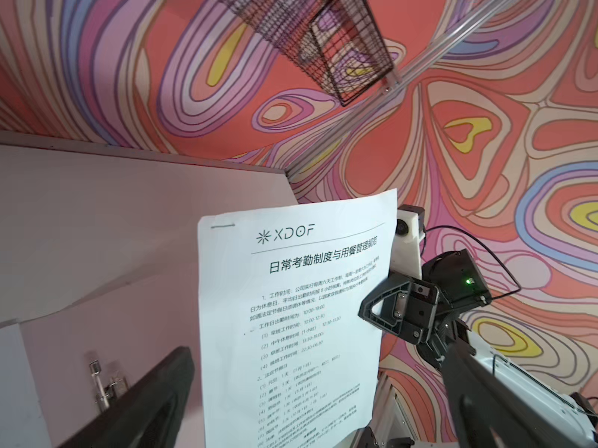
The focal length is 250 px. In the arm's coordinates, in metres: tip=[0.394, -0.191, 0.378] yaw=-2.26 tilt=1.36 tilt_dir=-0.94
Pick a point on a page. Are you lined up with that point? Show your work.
Page: pixel (292, 265)
Going straight down, the gripper lands at: (51, 446)
Offset right in the image ≈ 0.031 m
Offset up in the image ≈ 0.080 m
Image right, in the arm's axes = (cos(yaw), sin(yaw)) = (cos(-2.26), sin(-2.26)) = (-0.636, -0.772)
Image up, in the arm's axes = (-sin(yaw), cos(yaw)) = (0.772, -0.636)
Move = offset right · image right + offset up · image up = 0.031 · (-0.636, -0.772) + 0.080 · (0.772, -0.636) = (0.042, -0.075) m
New position = tip + move = (0.394, -0.191) + (0.042, -0.075) = (0.436, -0.266) m
Distance to move = √(0.042² + (-0.075)²) = 0.086 m
Lined up (within 0.02 m)? 0.086 ≥ 0.02, so no
